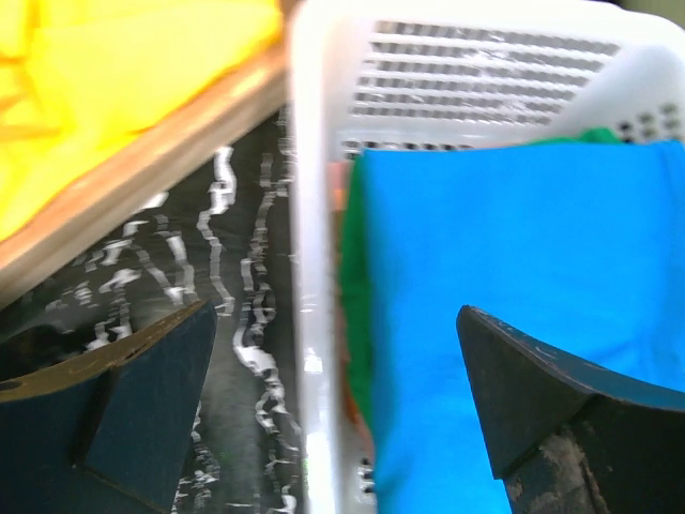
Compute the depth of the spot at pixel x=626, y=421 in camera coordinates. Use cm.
6.3 centimetres
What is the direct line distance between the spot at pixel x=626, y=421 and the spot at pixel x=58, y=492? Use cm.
9.1 centimetres
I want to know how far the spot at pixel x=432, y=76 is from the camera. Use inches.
11.4 inches
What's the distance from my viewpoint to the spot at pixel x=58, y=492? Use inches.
2.7 inches
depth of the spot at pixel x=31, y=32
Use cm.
20.5 centimetres
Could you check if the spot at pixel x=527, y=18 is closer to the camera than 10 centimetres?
no
